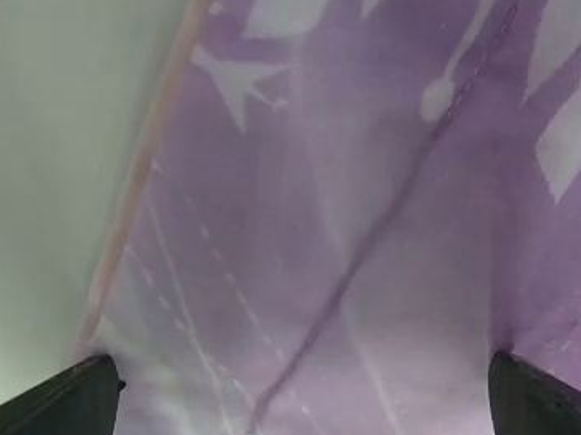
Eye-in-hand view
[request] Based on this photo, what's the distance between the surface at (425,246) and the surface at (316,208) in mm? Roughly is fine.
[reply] 22
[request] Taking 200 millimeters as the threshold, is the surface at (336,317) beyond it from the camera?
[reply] no
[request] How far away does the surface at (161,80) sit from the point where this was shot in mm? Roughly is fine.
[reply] 114
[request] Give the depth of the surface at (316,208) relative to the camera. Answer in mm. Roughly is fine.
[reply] 121
